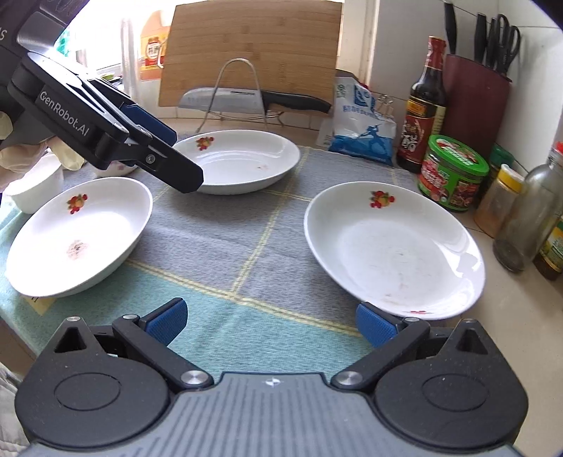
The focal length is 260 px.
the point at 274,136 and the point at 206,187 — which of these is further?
the point at 274,136

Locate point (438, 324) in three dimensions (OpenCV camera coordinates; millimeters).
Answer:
(140, 71, 181)

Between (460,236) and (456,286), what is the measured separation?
0.220ft

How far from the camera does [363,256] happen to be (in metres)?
0.235

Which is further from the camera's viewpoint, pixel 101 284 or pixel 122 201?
pixel 122 201

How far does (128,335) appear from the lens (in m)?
0.071

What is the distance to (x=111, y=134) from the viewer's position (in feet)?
0.288

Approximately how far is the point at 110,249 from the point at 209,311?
0.413 feet

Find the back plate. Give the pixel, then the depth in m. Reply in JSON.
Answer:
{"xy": [243, 160], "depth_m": 0.370}

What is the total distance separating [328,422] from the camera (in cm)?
4.1

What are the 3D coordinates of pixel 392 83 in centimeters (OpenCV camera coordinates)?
(23.8, -31.3, 40.9)

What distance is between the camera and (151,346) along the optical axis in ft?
0.220

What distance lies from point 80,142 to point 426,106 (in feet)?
1.438

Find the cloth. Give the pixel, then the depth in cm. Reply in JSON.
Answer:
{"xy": [246, 246], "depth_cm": 24.6}

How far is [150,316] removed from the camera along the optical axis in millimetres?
98

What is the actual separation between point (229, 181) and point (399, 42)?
0.425m

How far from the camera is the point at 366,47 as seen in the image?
44.8 cm

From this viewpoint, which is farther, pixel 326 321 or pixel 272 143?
pixel 272 143

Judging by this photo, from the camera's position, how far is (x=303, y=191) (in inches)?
12.71
